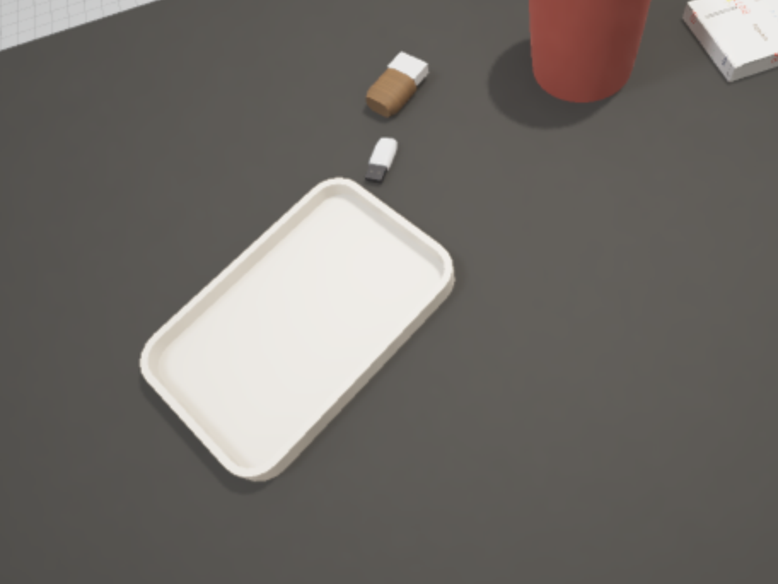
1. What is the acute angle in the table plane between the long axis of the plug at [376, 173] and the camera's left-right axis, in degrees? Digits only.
71
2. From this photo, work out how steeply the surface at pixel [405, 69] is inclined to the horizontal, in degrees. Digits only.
7
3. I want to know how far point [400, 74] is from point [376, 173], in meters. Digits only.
0.080
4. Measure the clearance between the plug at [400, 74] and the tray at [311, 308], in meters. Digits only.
0.065
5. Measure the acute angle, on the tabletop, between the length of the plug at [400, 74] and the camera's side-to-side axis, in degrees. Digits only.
52
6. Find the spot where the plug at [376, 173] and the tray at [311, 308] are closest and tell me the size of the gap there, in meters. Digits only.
0.011
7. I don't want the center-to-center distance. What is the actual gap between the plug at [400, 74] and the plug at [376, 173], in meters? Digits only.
0.021
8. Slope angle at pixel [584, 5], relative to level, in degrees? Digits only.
90
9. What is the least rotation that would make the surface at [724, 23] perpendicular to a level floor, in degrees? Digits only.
90
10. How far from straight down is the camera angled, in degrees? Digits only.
28
